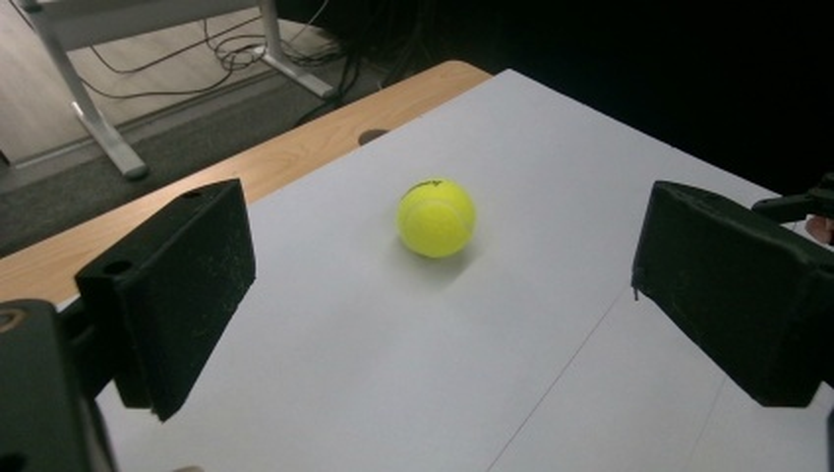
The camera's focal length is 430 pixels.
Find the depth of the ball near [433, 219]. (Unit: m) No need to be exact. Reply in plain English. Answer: The camera is separated from the ball near [433, 219] by 0.33 m.
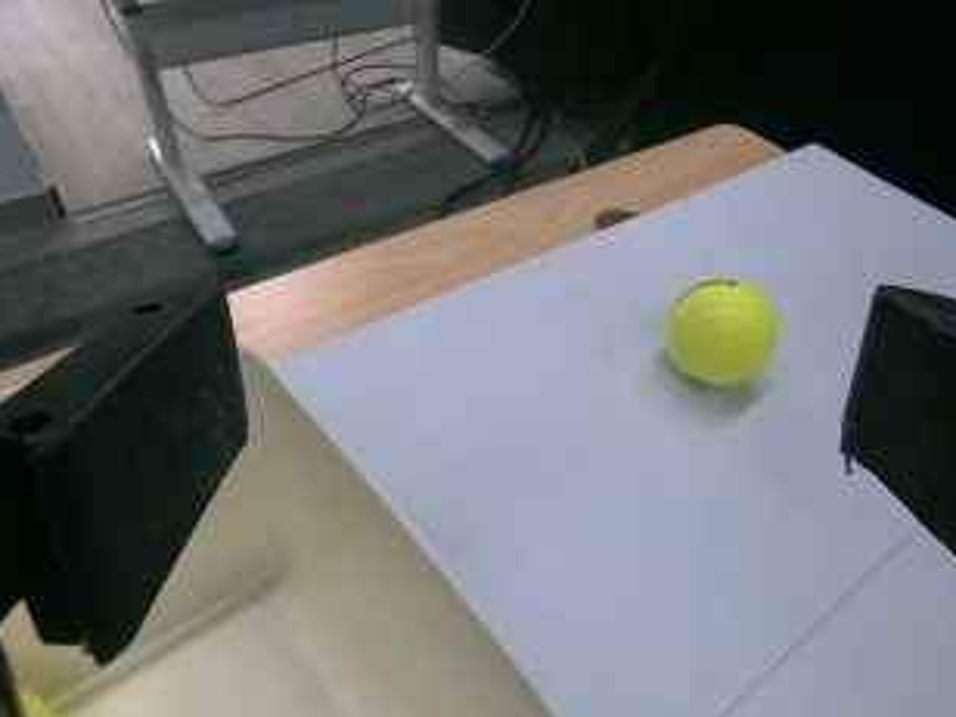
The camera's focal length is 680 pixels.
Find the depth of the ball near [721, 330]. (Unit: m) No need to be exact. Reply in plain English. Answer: The camera is separated from the ball near [721, 330] by 0.39 m.
